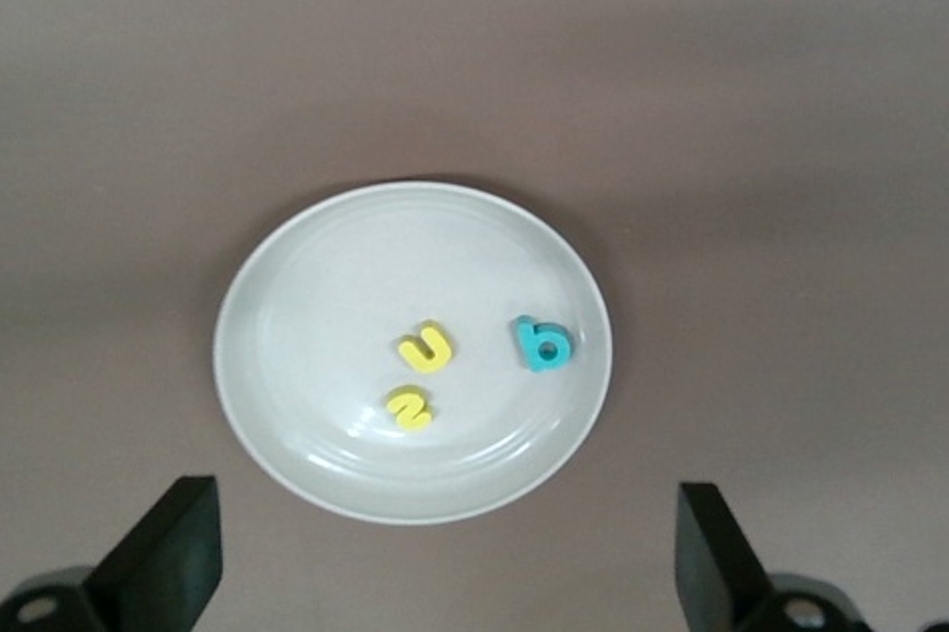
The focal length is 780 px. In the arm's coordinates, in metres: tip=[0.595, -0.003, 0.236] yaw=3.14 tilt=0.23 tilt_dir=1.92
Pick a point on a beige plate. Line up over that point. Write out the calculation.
Beige plate: pixel (318, 334)
Going straight down, the gripper lands at: (441, 193)
Gap right in the image ≈ -0.067 m
Gap up in the image ≈ -0.077 m
Image right, in the arm's axes = (cos(yaw), sin(yaw)) = (cos(3.14), sin(3.14)) = (-1.000, 0.002)
Image up, in the arm's axes = (-sin(yaw), cos(yaw)) = (-0.002, -1.000)
Move = gap right · image right + gap up · image up = -0.067 · (-1.000, 0.002) + (-0.077) · (-0.002, -1.000) = (0.067, 0.077) m
New position = tip + move = (0.595, -0.003) + (0.067, 0.077) = (0.662, 0.074) m
Length of the move = √(0.067² + 0.077²) = 0.102 m
Lined up already (within 0.02 m)? 0.102 ≥ 0.02, so no
